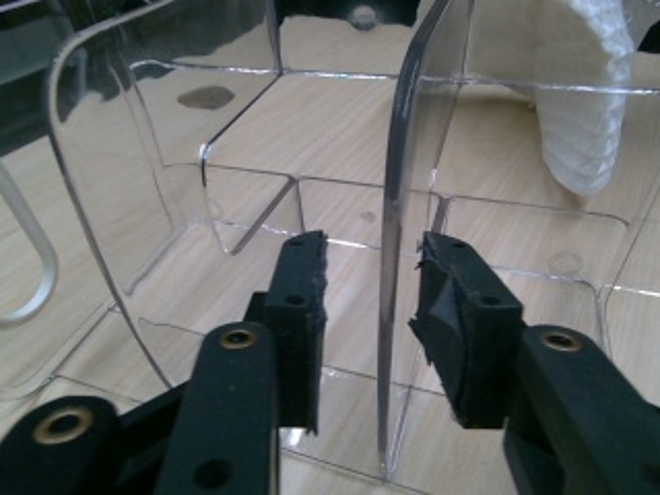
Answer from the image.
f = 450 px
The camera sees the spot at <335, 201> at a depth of 294 mm.
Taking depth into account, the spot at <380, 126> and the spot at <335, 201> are 105 mm apart.
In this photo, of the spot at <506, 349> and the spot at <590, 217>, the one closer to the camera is the spot at <506, 349>.
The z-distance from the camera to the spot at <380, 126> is 365 mm.
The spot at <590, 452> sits 48 mm from the camera.
